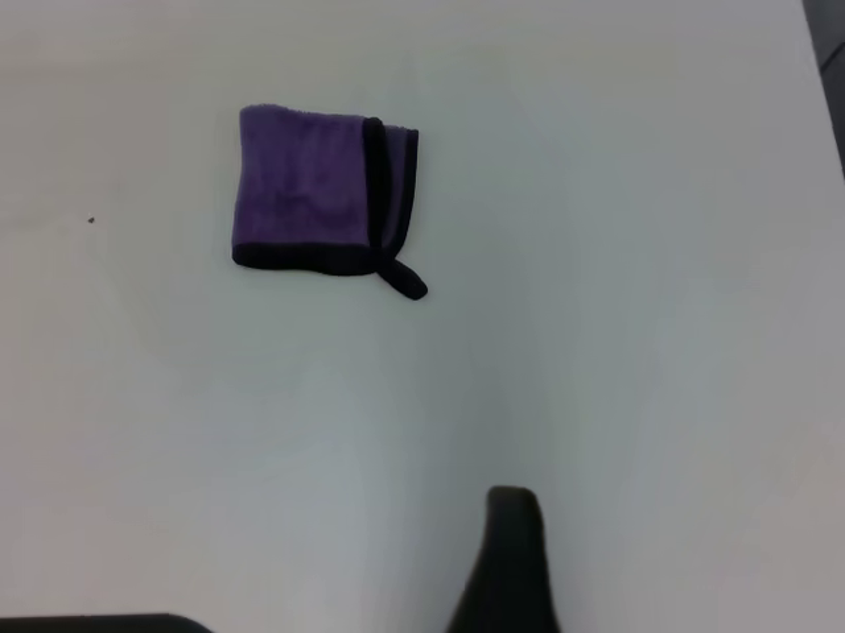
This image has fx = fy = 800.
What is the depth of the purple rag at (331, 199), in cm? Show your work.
Physical span ~ 11.3 cm
Edge pixels: (238, 188), (410, 210)
Span in pixels = sqrt((410 - 238)**2 + (210 - 188)**2) = 173 px
Distance = focal length * physical span / span in pixels = 800 * 11.3 / 173 = 52.3 cm
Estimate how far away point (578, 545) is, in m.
0.48
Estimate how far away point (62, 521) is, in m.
0.47
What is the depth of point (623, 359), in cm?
51.5
